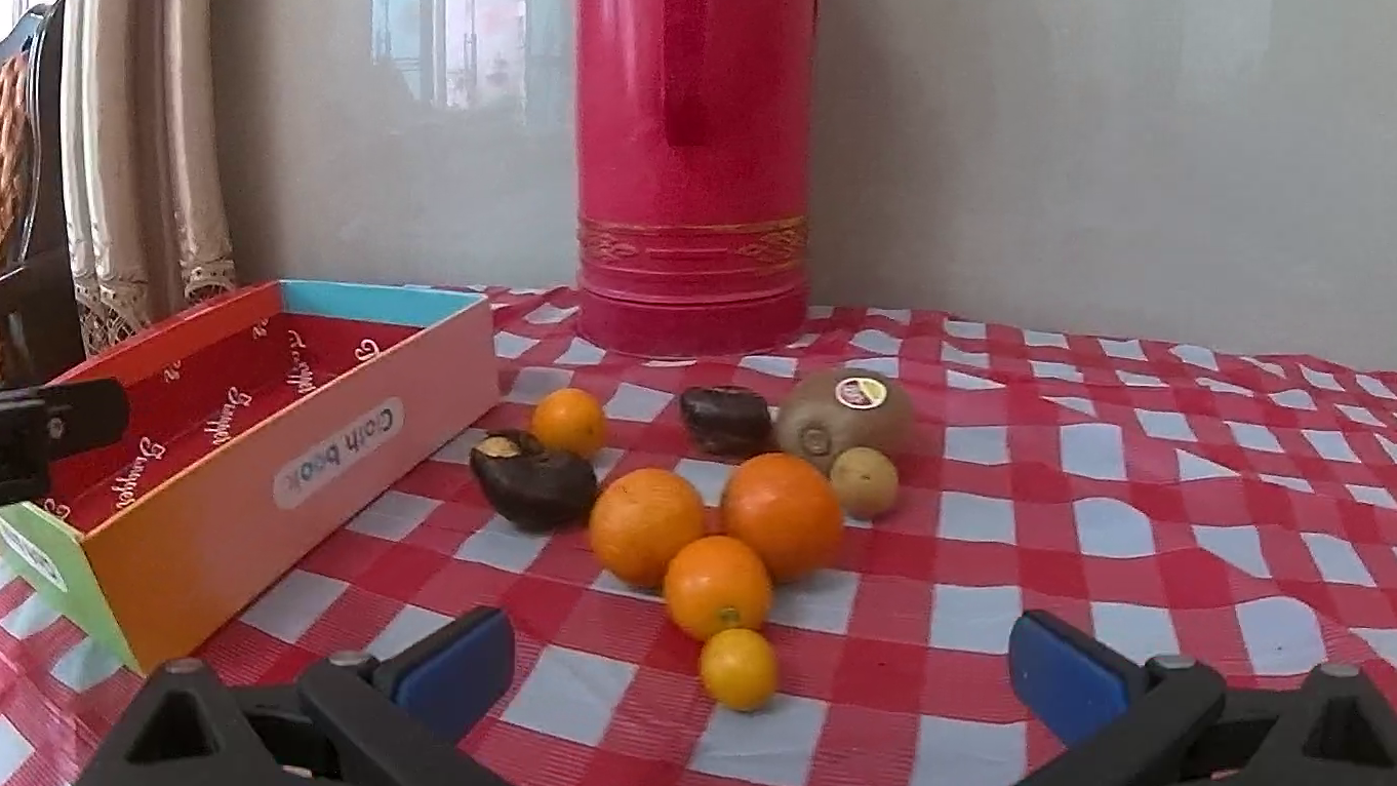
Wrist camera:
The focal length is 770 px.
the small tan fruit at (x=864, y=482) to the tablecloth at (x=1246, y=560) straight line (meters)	0.16
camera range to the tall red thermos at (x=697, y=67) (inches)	14
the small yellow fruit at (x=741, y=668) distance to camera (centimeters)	19
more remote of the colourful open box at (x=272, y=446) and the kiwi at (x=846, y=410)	kiwi
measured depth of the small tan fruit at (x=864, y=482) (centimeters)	28
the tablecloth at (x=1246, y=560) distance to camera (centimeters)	26
